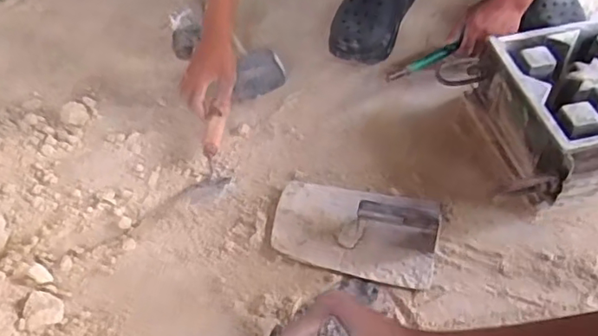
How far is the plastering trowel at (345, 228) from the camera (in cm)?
79.0
